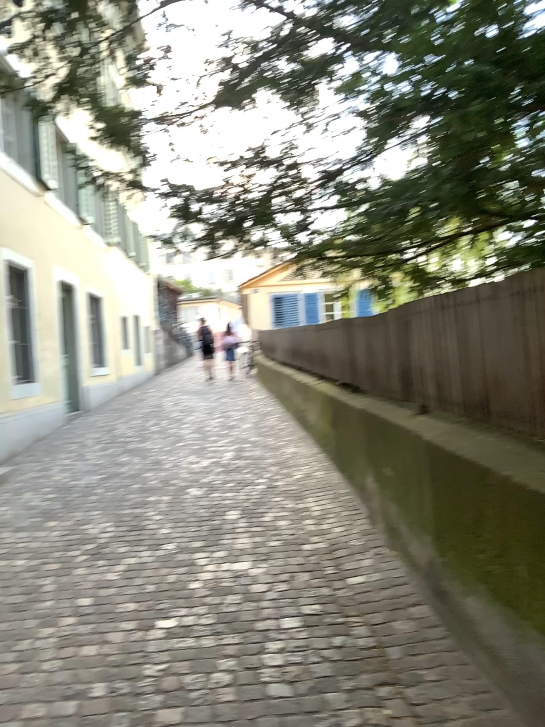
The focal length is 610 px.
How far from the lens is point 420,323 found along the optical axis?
10.9ft

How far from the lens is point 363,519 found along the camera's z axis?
167 inches

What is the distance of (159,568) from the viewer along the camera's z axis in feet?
11.6

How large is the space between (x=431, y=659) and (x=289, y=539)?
153 centimetres

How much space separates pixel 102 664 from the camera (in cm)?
258

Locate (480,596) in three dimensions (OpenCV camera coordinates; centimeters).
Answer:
(81, 93, 240)

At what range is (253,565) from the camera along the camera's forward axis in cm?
356

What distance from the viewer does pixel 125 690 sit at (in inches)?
94.3

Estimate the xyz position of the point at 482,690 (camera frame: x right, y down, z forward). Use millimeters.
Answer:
(791, 1244, 2299)

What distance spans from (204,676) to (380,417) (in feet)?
6.20

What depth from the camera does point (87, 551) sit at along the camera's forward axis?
3.82m

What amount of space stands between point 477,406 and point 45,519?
10.7 ft

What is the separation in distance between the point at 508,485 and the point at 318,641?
1.17 meters

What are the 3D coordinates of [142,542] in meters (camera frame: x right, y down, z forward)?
(-0.86, 1.18, 3.95)

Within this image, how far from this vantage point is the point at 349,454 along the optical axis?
4980mm

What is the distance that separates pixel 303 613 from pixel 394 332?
1781 millimetres

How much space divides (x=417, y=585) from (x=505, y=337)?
1.50 metres

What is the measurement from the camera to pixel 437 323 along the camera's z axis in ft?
10.0
